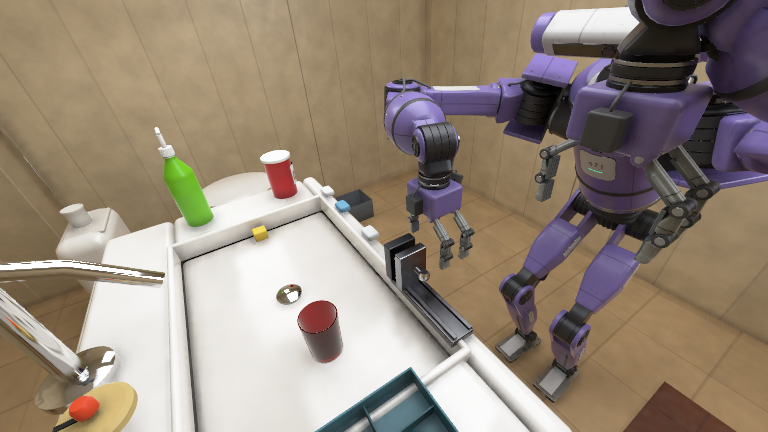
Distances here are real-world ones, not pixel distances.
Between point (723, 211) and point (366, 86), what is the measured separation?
2213 millimetres

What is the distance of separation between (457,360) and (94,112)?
221.0 cm

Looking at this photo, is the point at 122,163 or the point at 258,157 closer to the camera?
the point at 122,163

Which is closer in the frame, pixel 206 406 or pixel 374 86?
pixel 206 406

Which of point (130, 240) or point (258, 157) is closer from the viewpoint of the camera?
point (130, 240)

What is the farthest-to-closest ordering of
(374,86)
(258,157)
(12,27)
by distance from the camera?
(374,86) → (258,157) → (12,27)

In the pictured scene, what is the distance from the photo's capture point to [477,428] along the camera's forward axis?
43.4 cm

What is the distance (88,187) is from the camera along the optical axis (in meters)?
1.791

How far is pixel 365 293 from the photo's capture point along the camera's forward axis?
2.346 feet

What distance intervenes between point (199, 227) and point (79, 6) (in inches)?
58.86

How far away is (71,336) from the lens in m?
1.685

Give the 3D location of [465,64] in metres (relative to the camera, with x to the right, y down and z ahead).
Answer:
(0.605, -1.124, 2.258)

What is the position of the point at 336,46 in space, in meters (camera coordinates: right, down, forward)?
(-0.340, -1.212, 2.175)

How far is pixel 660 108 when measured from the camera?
266mm

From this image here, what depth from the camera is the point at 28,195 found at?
167.0cm

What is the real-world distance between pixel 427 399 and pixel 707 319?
1.865m

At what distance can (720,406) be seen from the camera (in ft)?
3.899

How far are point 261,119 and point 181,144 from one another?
52.2 centimetres

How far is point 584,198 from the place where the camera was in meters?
0.979

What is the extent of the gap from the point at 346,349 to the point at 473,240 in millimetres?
1675

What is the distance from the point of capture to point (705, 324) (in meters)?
1.477

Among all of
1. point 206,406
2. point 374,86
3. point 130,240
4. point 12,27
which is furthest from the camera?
point 374,86

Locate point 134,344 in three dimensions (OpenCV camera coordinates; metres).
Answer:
(-0.485, 0.250, 0.591)
